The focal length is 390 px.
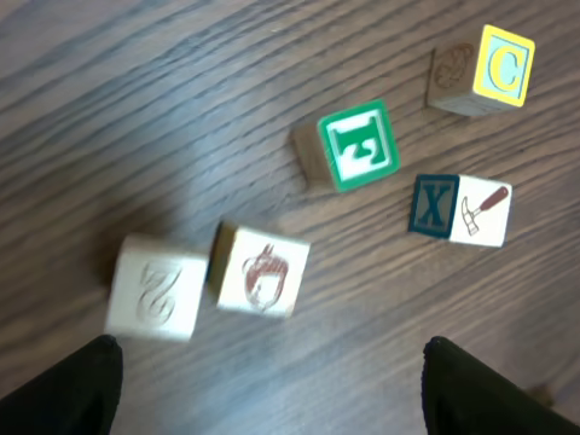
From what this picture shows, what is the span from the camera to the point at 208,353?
173 millimetres

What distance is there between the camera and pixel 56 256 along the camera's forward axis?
14.8 centimetres

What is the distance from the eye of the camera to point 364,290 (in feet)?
0.646

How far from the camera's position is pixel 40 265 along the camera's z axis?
0.146 meters

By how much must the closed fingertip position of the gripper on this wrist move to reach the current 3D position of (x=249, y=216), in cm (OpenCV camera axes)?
(-1.1, -3.4, 7.8)

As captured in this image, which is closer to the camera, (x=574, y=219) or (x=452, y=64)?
(x=452, y=64)

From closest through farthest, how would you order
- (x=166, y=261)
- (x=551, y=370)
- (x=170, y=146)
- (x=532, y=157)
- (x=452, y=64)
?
(x=166, y=261), (x=170, y=146), (x=452, y=64), (x=532, y=157), (x=551, y=370)

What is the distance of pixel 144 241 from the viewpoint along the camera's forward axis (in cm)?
15.2

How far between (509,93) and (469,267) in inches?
3.60

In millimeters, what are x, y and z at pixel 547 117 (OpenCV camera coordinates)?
(144, -56, 226)

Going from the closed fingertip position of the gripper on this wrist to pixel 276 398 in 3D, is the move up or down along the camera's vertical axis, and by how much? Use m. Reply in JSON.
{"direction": "down", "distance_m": 0.052}

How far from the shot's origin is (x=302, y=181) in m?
0.180

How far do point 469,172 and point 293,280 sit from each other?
121 millimetres

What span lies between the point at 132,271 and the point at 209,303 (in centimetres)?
4.9

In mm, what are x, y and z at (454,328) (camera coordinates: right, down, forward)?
(90, 60, 219)

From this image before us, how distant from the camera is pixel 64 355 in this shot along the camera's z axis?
0.499 ft

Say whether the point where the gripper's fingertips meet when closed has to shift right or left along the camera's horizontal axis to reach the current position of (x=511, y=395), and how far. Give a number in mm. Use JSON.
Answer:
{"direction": "right", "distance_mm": 44}

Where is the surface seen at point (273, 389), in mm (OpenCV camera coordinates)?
(-8, 82, 185)

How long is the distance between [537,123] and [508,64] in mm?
66

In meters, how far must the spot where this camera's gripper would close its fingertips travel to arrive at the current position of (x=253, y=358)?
0.091

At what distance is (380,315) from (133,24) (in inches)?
6.80

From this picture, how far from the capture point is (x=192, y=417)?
0.567 feet

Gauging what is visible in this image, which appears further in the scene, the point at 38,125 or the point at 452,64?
the point at 452,64

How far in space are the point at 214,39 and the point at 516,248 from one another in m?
0.195

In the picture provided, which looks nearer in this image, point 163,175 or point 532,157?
point 163,175

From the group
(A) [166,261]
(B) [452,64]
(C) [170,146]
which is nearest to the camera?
(A) [166,261]

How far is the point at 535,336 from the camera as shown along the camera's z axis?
241 millimetres
